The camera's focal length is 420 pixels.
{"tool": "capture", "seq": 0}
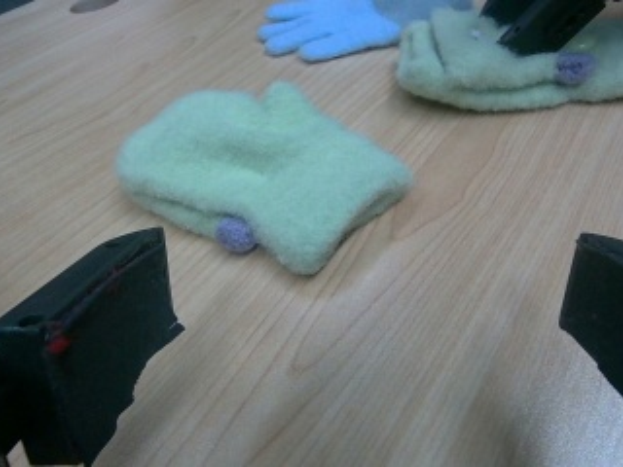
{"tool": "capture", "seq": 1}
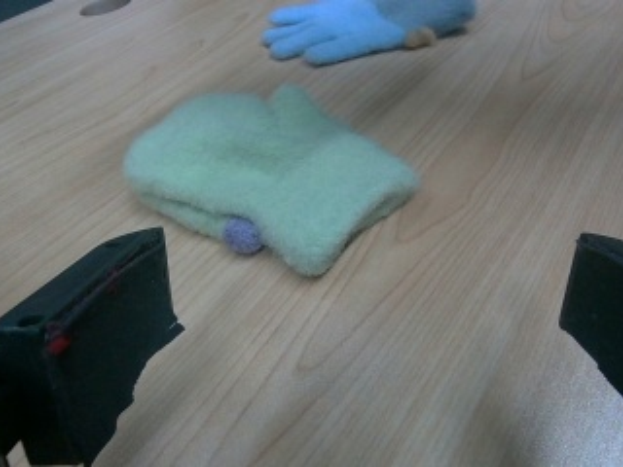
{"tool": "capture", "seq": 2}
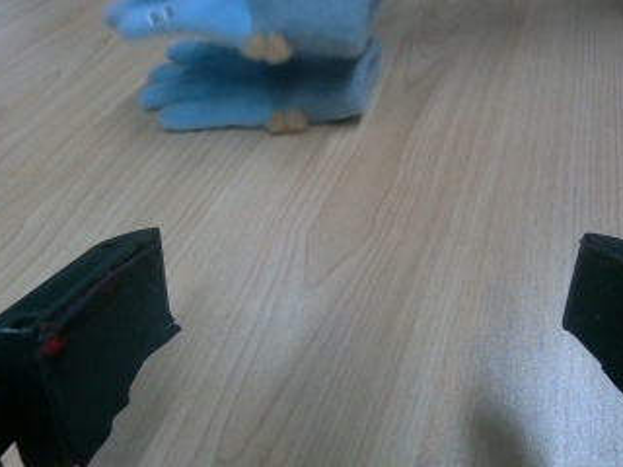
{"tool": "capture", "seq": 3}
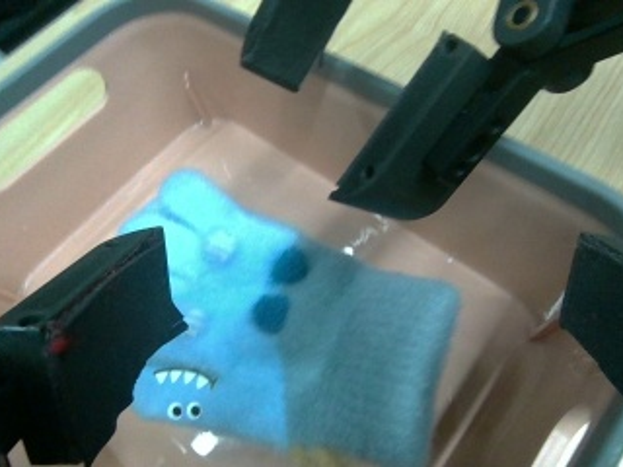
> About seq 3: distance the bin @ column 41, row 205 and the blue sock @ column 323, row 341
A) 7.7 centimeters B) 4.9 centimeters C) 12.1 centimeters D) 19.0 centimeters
D) 19.0 centimeters
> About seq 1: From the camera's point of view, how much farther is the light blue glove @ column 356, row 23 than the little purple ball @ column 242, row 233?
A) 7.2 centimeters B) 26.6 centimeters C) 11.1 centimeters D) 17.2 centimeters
C) 11.1 centimeters
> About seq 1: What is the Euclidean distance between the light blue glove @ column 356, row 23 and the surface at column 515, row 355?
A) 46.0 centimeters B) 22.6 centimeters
B) 22.6 centimeters
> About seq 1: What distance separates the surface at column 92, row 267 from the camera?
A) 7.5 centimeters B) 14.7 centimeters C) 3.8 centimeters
A) 7.5 centimeters
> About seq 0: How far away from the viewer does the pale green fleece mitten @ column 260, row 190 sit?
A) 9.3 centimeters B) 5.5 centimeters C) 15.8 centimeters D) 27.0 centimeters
C) 15.8 centimeters
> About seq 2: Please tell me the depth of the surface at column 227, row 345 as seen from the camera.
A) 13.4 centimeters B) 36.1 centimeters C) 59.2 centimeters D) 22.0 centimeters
A) 13.4 centimeters
